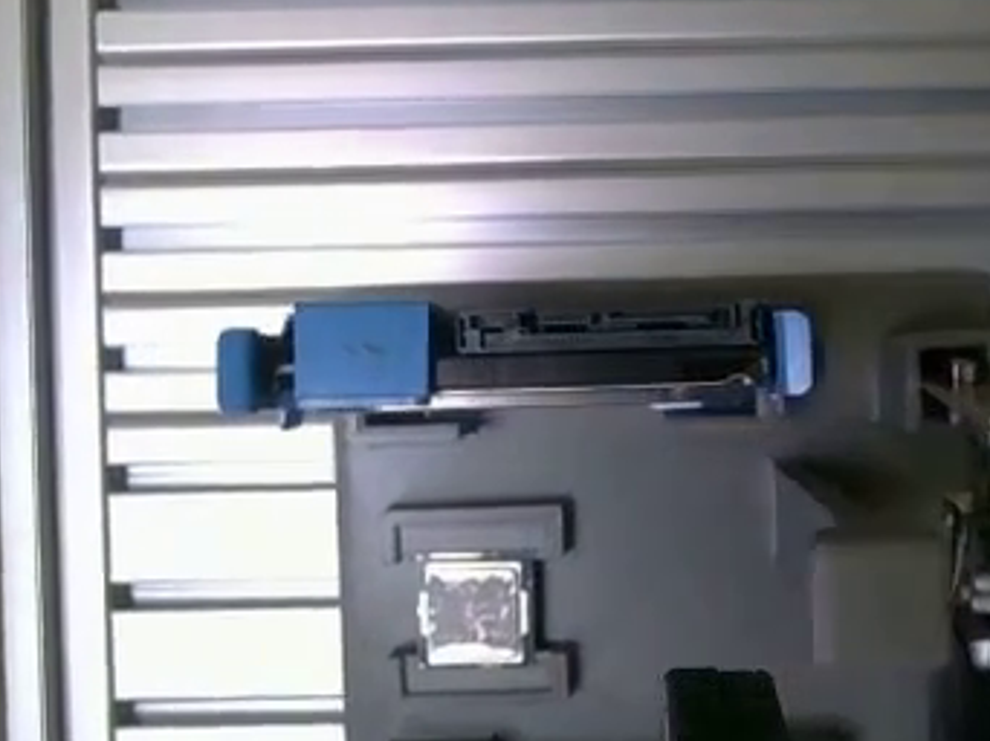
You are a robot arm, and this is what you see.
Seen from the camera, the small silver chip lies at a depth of 36.0 cm.
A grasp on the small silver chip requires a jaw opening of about 3.5 cm.
